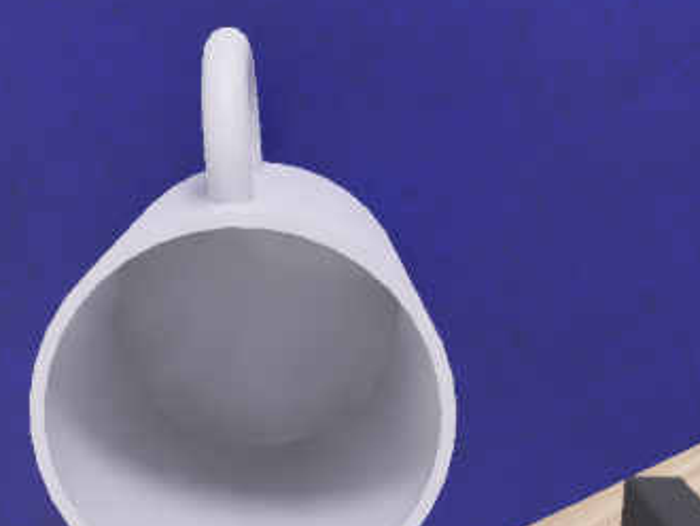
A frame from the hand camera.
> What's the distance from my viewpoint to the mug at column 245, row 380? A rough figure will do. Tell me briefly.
Close to 11 inches.
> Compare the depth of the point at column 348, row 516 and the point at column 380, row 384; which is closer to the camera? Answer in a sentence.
The point at column 348, row 516 is closest.
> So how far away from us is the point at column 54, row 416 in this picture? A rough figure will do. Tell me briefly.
8 inches from the camera.
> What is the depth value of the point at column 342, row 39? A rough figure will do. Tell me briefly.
About 10 inches from the camera.
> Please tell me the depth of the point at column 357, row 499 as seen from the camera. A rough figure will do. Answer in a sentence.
It's about 9 inches away.
